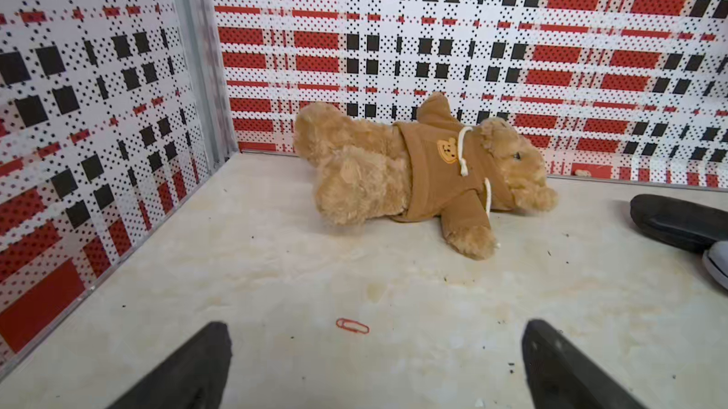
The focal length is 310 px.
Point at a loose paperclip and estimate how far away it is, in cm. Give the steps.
Pixel: (352, 326)
Edge pixels: (336, 320), (369, 331)
Apparent size = sqrt((369 - 336)^2 + (331 - 320)^2) = 35 px
Physical size ≈ 2.9 cm
Depth = focal length * physical size / apparent size = 310 * 2.9 / 35 = 25.7 cm
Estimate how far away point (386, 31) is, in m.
0.463
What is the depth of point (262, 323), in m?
0.253
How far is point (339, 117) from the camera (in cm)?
34.2
